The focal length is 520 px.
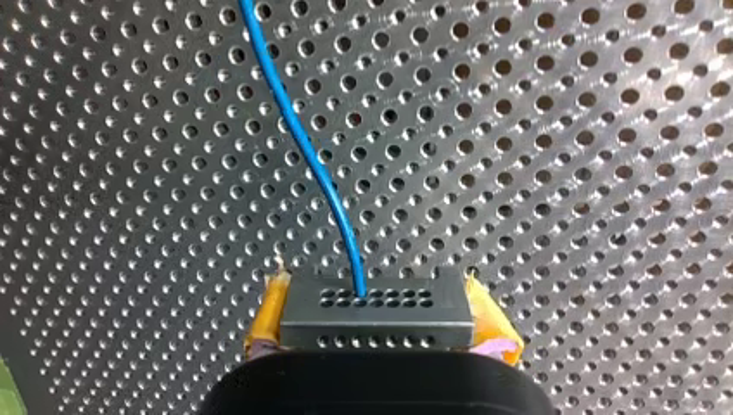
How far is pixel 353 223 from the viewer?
31.8 cm

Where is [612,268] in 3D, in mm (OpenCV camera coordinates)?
(143, 27, 305)

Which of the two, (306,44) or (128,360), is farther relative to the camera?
(128,360)

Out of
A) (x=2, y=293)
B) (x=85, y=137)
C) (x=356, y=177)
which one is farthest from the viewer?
(x=2, y=293)

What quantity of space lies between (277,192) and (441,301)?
21.9 centimetres

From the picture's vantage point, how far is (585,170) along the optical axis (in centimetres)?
28.1

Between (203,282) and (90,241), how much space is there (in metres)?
0.083

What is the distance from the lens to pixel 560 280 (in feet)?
1.012

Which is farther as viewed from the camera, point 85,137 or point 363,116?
point 85,137

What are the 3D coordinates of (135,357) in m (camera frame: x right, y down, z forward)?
(-0.179, 0.104, 0.402)

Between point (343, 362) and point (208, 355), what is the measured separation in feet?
1.097

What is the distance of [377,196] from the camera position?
306 mm

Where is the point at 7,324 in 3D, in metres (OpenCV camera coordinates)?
(-0.286, 0.081, 0.413)

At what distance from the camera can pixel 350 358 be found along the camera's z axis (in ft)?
0.275

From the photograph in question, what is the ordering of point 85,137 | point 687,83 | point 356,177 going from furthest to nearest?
point 85,137, point 356,177, point 687,83

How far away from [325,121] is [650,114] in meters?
0.170

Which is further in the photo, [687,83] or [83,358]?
[83,358]

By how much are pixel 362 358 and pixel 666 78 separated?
0.239m

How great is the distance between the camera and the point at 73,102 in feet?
1.037

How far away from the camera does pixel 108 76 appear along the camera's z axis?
0.999 feet

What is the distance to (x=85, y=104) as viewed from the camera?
0.316 metres

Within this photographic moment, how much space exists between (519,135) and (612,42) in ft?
0.198

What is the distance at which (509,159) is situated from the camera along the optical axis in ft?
0.927
